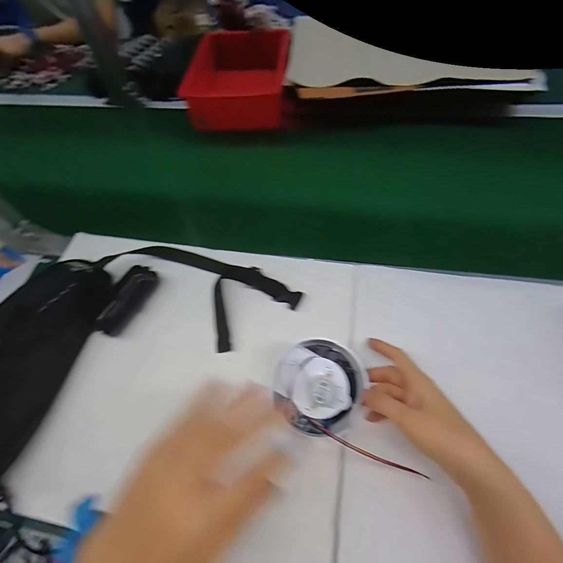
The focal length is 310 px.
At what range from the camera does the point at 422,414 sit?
0.311 meters

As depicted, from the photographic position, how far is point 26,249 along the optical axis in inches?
21.27

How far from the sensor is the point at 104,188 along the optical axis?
3.039 ft

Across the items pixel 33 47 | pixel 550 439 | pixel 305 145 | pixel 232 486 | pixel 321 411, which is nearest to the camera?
pixel 232 486

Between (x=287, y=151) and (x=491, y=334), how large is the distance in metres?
0.593

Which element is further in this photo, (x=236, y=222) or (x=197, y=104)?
(x=236, y=222)

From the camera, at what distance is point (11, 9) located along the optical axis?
0.985 metres

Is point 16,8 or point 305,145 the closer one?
point 305,145

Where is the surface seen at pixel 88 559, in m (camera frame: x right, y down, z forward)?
(-0.131, 0.189, 0.212)

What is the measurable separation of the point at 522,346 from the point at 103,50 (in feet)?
3.238

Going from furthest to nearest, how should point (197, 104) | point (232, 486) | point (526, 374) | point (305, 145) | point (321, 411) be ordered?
point (305, 145)
point (197, 104)
point (526, 374)
point (321, 411)
point (232, 486)

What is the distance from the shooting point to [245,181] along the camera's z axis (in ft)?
2.626

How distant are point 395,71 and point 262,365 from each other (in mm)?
752

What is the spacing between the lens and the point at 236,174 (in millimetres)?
786

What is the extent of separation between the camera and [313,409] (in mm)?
344

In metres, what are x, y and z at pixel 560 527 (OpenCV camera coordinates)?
(0.315, 0.277, 0.353)

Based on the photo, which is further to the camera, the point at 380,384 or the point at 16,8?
the point at 16,8

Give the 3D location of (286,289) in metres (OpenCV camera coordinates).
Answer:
(0.008, 0.012, 0.462)

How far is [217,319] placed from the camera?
1.460 feet

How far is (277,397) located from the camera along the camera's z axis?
0.364 metres

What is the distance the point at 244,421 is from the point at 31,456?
12.80 inches

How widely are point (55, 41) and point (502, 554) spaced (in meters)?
1.490

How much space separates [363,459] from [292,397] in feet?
0.343
